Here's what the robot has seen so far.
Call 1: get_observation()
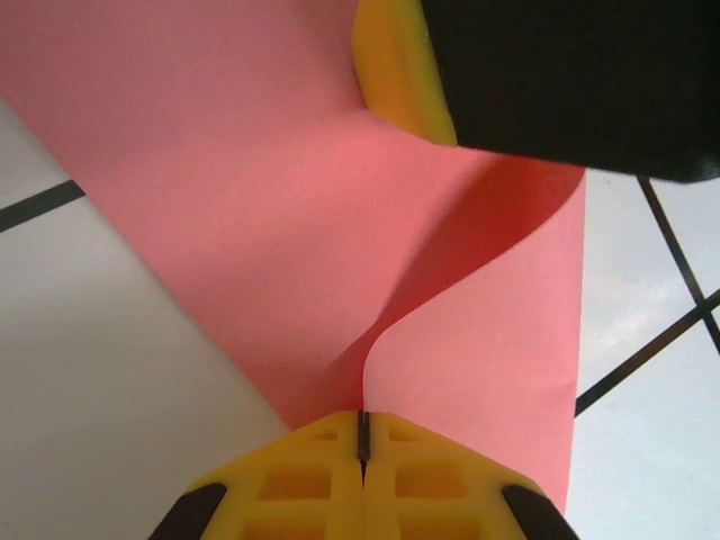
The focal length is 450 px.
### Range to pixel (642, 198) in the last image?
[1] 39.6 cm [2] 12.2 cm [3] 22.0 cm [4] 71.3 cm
2

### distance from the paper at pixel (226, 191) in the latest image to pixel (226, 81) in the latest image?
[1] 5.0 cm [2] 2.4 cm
2

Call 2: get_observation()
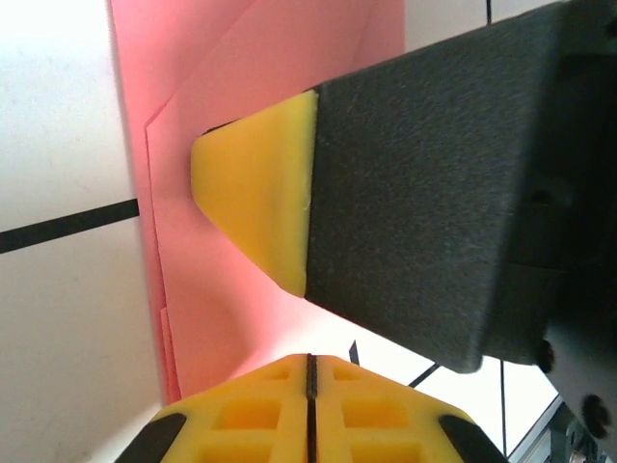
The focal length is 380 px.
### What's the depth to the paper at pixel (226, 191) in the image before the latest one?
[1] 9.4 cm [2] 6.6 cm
1

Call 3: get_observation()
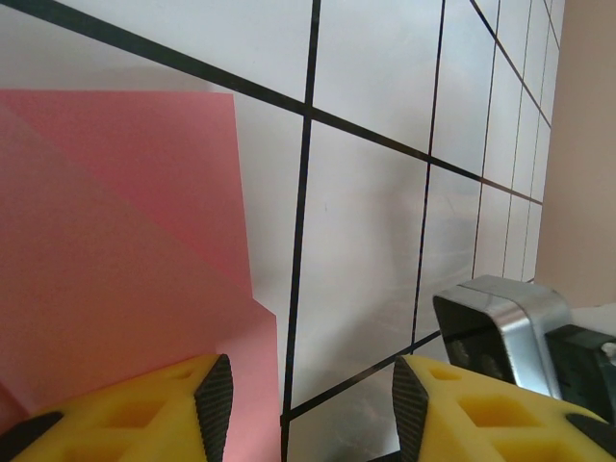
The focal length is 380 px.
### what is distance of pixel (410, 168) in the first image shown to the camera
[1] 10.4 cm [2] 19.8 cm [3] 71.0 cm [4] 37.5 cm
1

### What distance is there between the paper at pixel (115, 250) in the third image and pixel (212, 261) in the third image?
2.5 cm

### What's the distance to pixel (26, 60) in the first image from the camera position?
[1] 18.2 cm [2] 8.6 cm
2

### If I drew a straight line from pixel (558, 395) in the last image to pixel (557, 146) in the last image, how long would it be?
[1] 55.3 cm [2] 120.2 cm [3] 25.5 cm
1

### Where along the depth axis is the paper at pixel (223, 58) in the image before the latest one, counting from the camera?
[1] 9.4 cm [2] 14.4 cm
1

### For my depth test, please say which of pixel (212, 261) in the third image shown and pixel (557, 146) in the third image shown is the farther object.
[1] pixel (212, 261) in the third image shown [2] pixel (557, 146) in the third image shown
2

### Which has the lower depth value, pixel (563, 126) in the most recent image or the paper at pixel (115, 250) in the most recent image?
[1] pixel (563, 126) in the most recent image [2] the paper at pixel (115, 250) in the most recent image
2

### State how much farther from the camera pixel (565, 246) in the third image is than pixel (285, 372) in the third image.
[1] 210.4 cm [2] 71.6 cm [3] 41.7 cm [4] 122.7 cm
3

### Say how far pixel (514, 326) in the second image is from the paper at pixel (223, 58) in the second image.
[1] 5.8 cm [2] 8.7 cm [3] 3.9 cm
2

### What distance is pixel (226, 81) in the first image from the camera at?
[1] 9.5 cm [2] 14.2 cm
1

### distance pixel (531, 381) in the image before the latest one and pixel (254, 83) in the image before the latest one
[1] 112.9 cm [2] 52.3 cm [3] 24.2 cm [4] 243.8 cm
3

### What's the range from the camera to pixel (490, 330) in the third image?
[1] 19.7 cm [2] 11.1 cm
2

